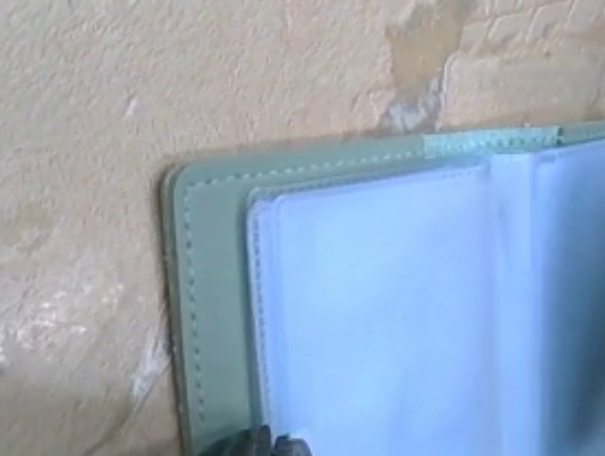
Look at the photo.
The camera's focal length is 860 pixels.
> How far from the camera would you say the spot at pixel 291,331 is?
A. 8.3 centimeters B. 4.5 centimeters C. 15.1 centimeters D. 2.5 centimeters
C. 15.1 centimeters
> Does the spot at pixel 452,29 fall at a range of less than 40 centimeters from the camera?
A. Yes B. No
A. Yes
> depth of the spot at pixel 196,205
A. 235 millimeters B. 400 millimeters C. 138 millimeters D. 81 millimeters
C. 138 millimeters
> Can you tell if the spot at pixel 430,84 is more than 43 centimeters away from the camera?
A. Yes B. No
B. No
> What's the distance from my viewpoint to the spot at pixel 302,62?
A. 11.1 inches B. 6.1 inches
B. 6.1 inches
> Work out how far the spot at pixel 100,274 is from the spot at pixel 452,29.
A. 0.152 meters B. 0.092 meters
B. 0.092 meters
